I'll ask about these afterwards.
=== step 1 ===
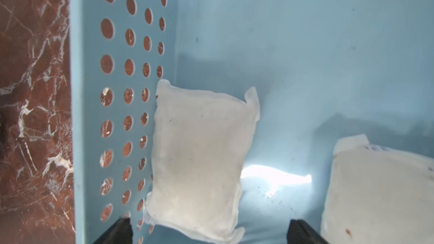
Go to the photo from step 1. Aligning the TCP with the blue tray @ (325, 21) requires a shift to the right.
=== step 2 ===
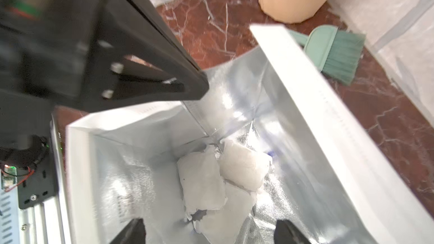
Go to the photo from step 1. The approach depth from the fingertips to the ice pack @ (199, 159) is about 4.3 cm.
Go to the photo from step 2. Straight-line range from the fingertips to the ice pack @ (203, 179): 24.9 cm.
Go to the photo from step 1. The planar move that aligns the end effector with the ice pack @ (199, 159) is 0.8 cm to the left and 0.6 cm up.
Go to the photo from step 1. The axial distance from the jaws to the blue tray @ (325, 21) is 7.9 cm.
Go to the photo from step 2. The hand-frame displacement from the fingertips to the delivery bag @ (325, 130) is 6.4 cm to the right, 3.5 cm up and 3.1 cm forward.
